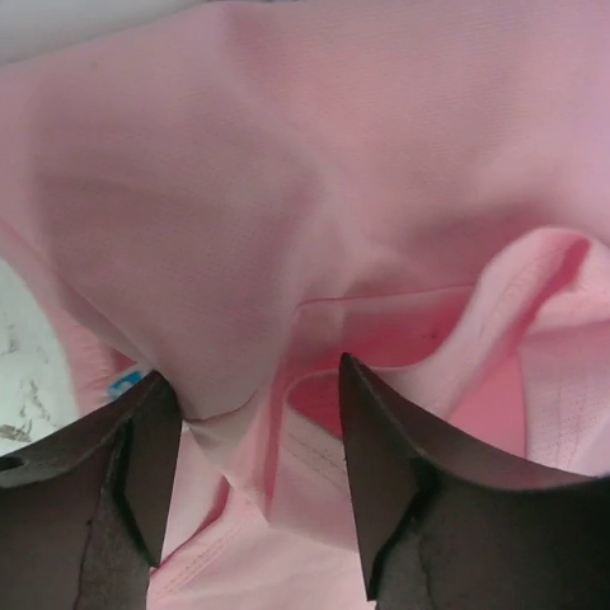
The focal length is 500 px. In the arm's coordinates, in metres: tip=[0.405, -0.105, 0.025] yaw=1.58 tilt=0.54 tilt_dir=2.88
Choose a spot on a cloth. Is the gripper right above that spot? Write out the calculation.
Cloth: at (256, 191)
Where the gripper would land: (256, 357)
Gap right in the image: about 0.001 m
Gap up in the image: about 0.051 m
Image right, in the arm's axes = (cos(yaw), sin(yaw)) = (cos(1.58), sin(1.58)) = (-0.009, 1.000)
Image up, in the arm's axes = (-sin(yaw), cos(yaw)) = (-1.000, -0.009)
Move = gap right * image right + gap up * image up = 0.001 * (-0.009, 1.000) + 0.051 * (-1.000, -0.009) = (-0.051, 0.001) m
Goal = tip + move = (0.405, -0.105) + (-0.051, 0.001) = (0.354, -0.104) m
Distance to move = sqrt((-0.051)^2 + 0.001^2) = 0.051 m
Lined up (within 0.02 m)? 0.051 >= 0.02, so no
